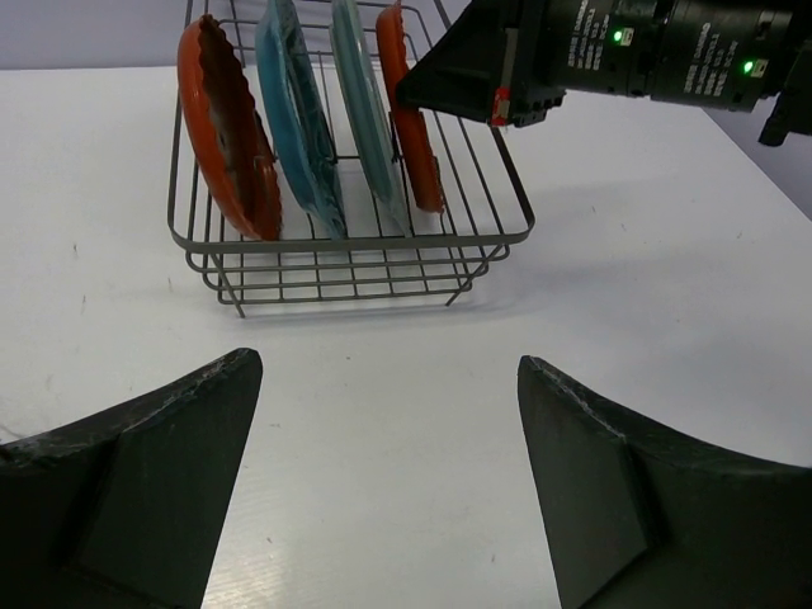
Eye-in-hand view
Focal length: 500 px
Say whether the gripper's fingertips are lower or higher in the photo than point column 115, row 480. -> higher
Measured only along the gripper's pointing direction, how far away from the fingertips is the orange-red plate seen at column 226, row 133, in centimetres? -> 22.3
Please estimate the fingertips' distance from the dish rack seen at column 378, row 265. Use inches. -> 11.3
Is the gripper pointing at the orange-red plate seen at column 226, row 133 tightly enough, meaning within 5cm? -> no
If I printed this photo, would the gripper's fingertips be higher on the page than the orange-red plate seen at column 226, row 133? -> no
